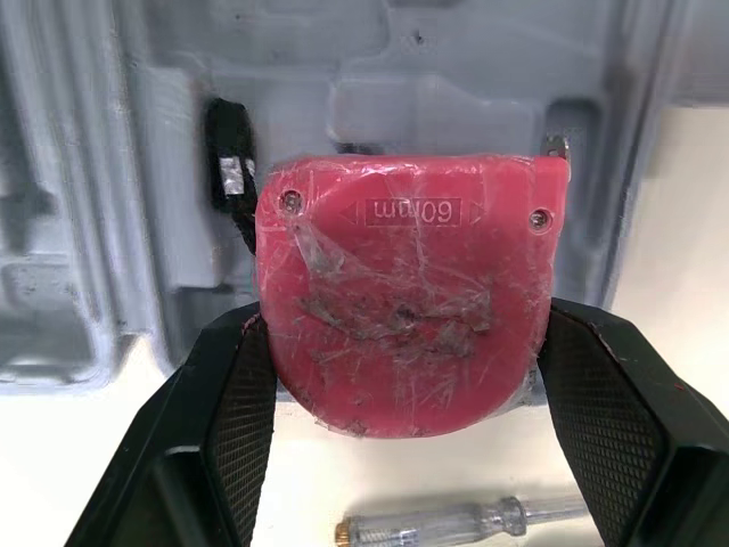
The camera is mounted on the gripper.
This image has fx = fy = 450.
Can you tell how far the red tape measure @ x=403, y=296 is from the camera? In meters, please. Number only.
0.081

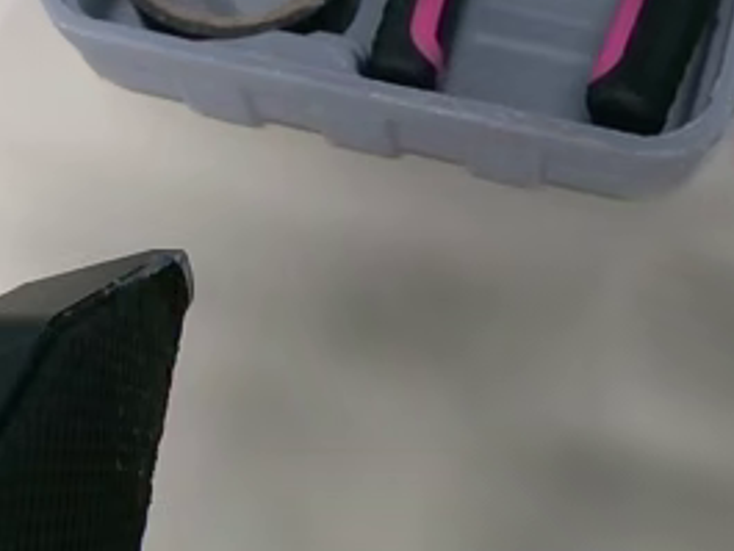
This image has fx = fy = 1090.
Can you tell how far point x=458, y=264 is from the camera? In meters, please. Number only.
0.175

